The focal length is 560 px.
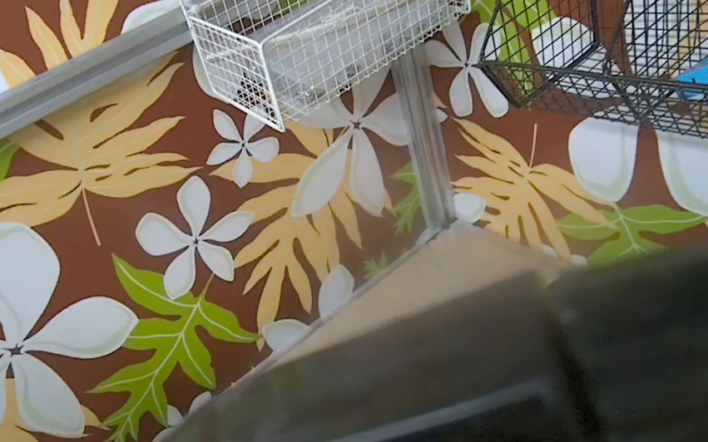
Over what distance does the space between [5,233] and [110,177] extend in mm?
118

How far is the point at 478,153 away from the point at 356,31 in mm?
324

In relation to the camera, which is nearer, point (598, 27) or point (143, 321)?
point (598, 27)

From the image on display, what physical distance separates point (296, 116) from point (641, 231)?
410 millimetres

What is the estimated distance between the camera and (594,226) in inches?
27.90

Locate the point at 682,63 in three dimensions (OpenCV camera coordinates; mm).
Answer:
(285, -126, 522)

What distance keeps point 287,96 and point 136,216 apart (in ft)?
0.80

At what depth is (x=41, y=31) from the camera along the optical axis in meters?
0.53

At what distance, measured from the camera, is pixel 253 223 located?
73.5cm

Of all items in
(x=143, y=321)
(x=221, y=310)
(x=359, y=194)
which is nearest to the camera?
(x=143, y=321)

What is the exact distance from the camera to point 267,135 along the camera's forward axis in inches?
28.08

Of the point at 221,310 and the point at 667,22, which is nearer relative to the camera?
the point at 667,22

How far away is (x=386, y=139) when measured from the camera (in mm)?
837

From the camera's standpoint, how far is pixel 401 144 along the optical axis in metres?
0.86

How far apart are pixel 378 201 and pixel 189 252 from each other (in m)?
0.30

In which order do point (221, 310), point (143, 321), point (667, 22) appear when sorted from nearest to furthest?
point (667, 22), point (143, 321), point (221, 310)

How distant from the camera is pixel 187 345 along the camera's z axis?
0.72 meters

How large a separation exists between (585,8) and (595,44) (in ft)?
0.11

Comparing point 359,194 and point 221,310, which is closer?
point 221,310

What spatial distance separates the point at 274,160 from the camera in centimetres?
73.0

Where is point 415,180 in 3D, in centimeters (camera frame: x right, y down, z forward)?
(9.3, -5.5, 89.4)

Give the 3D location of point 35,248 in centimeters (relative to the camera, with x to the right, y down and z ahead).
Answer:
(-34.0, 2.8, 57.3)

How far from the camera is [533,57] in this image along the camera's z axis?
0.65 meters
